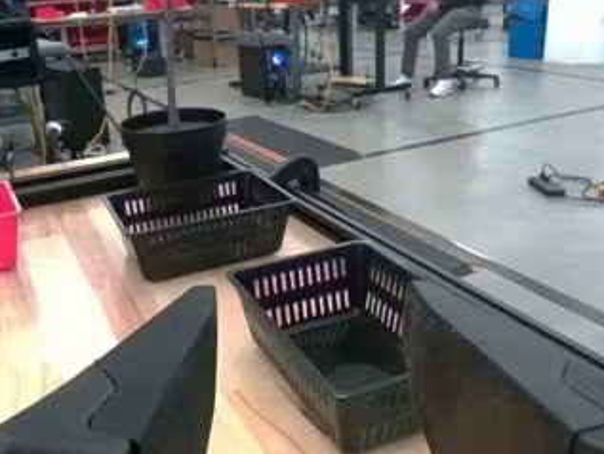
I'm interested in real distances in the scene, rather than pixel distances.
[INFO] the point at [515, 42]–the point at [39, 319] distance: 5.65 metres
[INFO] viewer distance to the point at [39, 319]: 0.47 metres
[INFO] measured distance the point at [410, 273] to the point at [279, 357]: 0.10 metres
